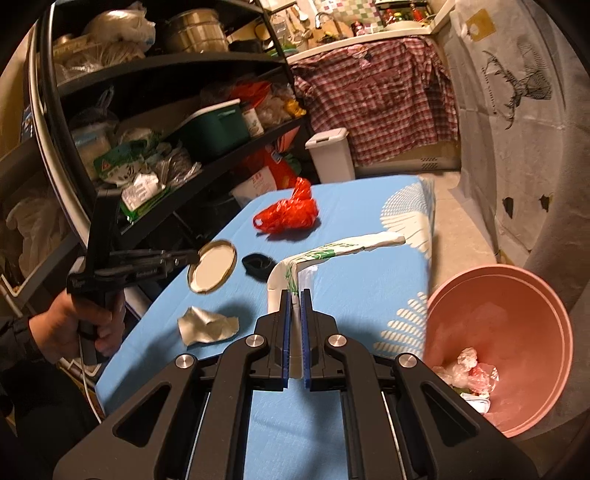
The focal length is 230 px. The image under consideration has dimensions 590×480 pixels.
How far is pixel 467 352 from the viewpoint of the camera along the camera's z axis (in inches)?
12.30

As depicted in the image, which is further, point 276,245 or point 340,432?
point 276,245

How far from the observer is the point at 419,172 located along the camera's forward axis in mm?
1136

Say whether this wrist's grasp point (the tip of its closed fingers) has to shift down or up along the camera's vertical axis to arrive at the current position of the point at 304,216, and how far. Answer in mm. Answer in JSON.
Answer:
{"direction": "up", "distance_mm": 82}

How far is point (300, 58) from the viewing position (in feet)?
3.032

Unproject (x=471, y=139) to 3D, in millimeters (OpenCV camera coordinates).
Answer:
(706, -411, 632)

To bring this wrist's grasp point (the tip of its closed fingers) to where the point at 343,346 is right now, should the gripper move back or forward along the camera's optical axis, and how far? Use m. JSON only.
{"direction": "back", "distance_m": 0.054}

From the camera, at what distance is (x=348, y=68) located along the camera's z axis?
876 millimetres

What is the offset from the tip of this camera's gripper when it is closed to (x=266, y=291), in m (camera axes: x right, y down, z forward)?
(-0.044, 0.037, 0.200)

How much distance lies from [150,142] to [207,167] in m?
0.182

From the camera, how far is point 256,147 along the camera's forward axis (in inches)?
29.23

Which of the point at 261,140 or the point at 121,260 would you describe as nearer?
the point at 121,260

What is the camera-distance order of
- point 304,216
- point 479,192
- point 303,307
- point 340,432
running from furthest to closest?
point 479,192
point 304,216
point 340,432
point 303,307

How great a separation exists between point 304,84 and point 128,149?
94.3 centimetres

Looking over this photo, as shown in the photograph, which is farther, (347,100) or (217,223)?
(347,100)

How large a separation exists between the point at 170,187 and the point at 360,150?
0.990 m

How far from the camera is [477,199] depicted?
686 millimetres

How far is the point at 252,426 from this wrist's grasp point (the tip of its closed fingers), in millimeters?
158

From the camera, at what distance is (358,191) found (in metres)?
0.493

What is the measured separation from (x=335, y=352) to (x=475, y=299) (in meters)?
0.339

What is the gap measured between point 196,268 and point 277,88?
118.0cm

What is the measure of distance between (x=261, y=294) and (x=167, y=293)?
233 millimetres

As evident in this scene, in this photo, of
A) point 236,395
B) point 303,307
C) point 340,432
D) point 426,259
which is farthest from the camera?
point 426,259

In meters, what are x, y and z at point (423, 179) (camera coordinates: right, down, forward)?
(0.321, -0.156, 0.485)

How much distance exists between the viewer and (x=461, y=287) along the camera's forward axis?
0.262 metres

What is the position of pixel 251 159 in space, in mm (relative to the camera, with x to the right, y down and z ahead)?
(-175, -335, 867)

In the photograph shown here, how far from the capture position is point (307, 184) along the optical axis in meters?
0.426
